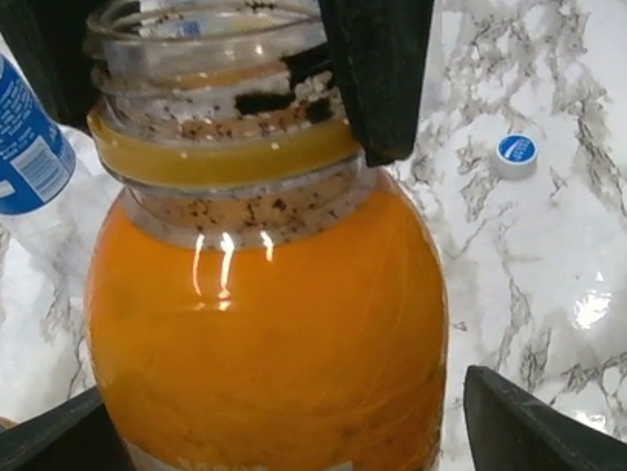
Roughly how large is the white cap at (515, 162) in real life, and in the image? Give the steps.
Physical size ≈ 3.1 cm
Edges: (515, 135), (515, 178)
Size in the image = 178 − 135 = 43 px
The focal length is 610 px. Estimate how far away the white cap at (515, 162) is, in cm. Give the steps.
Depth = focal length × physical size ÷ size in the image = 610 × 3.1 ÷ 43 = 44.0 cm
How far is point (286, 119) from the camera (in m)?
0.07
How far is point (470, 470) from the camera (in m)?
0.34
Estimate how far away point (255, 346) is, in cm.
7.6
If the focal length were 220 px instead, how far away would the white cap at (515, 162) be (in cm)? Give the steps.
Depth = focal length × physical size ÷ size in the image = 220 × 3.1 ÷ 43 = 15.9 cm
